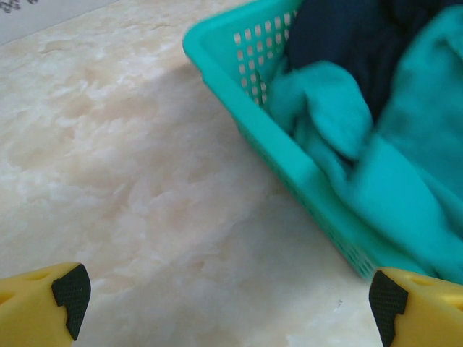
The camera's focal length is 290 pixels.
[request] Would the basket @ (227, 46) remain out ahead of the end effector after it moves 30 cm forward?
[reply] no
